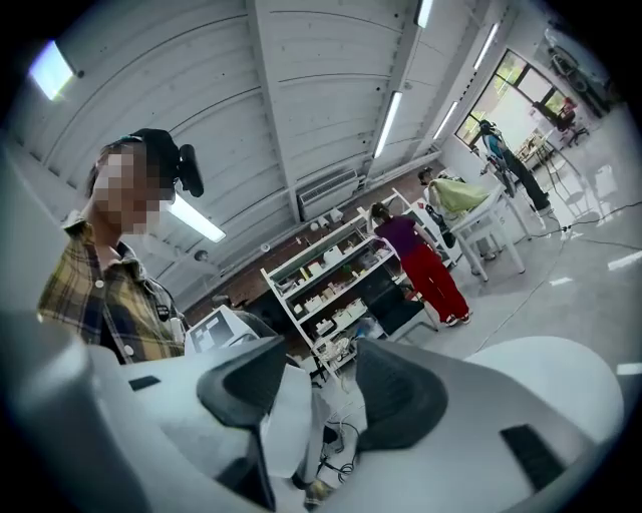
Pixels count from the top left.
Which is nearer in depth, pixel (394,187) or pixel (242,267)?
pixel (242,267)
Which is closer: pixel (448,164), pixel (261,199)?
pixel (261,199)
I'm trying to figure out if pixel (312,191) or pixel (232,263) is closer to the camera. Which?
pixel (312,191)
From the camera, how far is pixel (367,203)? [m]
3.28
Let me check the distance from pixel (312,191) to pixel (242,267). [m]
1.94
